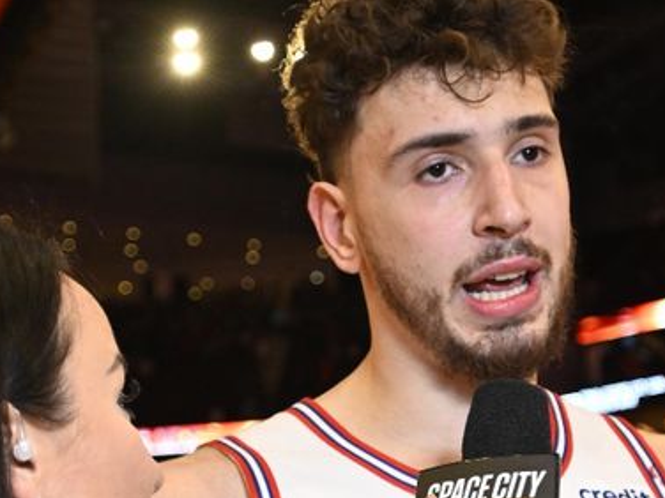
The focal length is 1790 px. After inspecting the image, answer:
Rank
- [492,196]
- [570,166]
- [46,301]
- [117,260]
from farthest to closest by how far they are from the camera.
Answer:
[117,260]
[570,166]
[492,196]
[46,301]

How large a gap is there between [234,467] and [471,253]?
1.56 feet

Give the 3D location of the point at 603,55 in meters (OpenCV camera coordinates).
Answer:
(2.35, -1.68, 15.43)

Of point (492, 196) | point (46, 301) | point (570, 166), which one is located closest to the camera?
point (46, 301)

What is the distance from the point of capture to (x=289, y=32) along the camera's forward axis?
315cm

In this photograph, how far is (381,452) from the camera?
2.68m

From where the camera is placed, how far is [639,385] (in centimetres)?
2012

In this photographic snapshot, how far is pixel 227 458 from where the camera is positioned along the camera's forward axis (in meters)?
2.68

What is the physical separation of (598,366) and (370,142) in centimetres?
1807

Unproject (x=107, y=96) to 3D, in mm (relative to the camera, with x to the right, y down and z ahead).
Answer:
(-2684, -1822, 21283)

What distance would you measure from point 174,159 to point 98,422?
67.4ft

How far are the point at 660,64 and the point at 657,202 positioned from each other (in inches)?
274

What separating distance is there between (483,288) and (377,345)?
0.76 feet

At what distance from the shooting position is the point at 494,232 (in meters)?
2.57

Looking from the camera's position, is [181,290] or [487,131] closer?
[487,131]

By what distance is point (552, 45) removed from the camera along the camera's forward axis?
2765 mm

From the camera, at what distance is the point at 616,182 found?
71.9ft

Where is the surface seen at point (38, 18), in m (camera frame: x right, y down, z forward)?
(-1.77, -1.39, 10.75)

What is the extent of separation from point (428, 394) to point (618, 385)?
1759 centimetres

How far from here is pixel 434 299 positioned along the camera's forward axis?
263cm

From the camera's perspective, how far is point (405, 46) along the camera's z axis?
2.70 meters

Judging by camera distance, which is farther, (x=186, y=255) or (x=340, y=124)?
(x=186, y=255)

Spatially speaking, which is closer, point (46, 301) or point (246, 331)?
point (46, 301)
